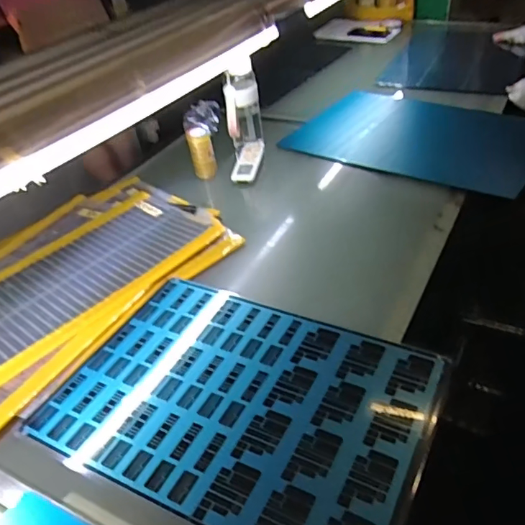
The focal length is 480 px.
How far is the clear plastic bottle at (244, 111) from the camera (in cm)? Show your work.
Endpoints: (237, 60), (246, 142)
True span ≈ 20.0 cm
Span in the image = √((246 − 237)² + (142 − 60)²) = 82 px
Depth = focal length × true span / span in the image = 480 × 20.0 / 82 = 117.1 cm
